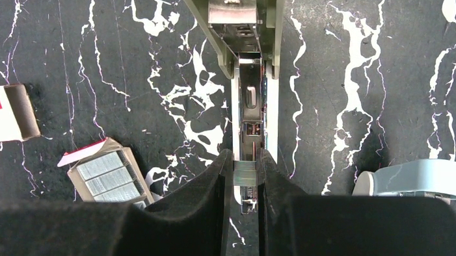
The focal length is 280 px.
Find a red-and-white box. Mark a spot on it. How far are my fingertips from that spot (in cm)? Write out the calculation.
Where the fingertips would meet: at (243, 155), depth ≈ 14.9 cm
Red-and-white box: at (10, 124), depth ≈ 18.5 cm
Forward = object depth − fingertip depth = 18.5 − 14.9 = 3.6 cm
Right of the fingertips ≈ -15.8 cm
Down from the fingertips ≈ -1.6 cm
Straight-line distance = √(forward² + right² + down²) = √(3.6² + (-15.8)² + (-1.6)²) = 16.3 cm
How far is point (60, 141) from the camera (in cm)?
20.4
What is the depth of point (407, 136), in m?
0.189
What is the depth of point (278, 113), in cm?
18.9
